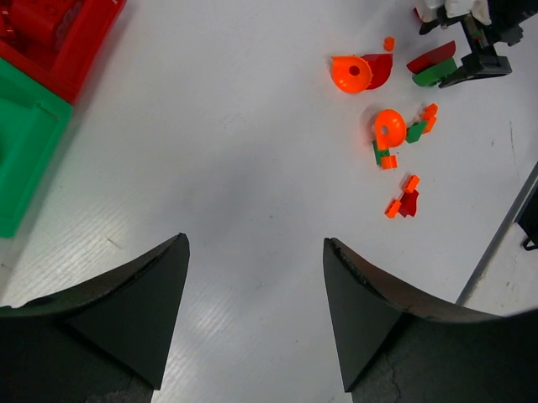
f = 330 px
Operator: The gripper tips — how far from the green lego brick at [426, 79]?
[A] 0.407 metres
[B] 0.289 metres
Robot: A
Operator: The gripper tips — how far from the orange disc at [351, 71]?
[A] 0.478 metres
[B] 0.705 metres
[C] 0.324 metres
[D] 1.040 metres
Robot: C
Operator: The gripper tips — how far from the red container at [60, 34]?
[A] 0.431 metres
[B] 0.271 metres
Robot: B
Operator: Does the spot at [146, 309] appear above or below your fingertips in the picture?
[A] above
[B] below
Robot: B
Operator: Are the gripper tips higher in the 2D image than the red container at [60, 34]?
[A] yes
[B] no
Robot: B
